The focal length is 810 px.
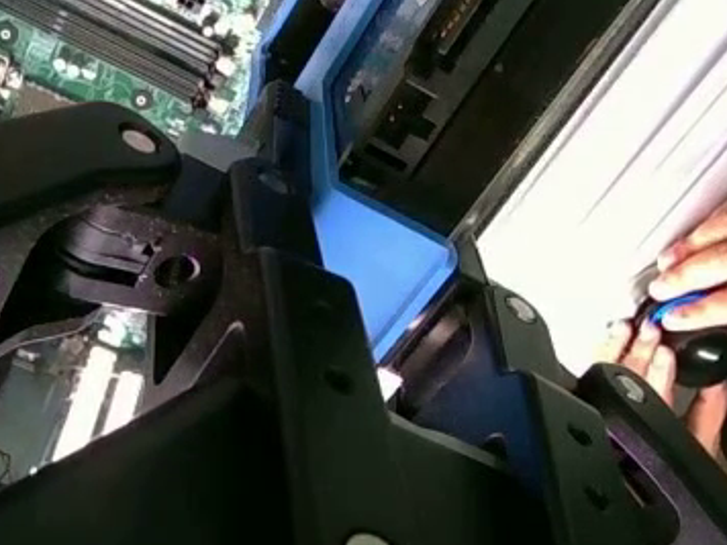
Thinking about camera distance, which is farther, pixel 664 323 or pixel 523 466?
pixel 664 323

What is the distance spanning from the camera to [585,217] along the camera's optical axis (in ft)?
1.594

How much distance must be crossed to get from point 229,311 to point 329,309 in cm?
1.4

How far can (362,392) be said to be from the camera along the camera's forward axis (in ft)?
0.274

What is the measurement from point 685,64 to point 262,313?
1.340 ft

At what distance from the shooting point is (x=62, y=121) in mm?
102

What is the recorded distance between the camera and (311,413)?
77 millimetres

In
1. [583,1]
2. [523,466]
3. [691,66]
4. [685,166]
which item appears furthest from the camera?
[685,166]

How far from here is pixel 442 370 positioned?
132mm

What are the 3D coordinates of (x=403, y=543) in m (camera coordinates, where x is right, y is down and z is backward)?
(0.003, 0.023, -0.070)

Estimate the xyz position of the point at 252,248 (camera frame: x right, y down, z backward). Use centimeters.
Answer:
(-1.4, -0.3, -10.2)

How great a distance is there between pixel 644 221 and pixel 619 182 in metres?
0.032

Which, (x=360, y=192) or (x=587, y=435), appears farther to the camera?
(x=360, y=192)

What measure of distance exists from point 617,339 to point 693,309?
0.170 ft

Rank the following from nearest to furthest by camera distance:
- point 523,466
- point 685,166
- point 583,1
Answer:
point 523,466 < point 583,1 < point 685,166

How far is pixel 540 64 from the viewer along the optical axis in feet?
0.441

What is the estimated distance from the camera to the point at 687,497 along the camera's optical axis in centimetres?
10.9

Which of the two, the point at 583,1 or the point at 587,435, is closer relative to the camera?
the point at 587,435

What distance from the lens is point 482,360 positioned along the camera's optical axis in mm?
121

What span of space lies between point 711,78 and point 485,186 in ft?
1.152

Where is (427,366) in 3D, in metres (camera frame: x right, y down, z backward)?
(0.010, 0.015, -0.135)

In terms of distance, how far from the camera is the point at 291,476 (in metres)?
0.071

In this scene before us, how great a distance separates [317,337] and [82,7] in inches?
13.74
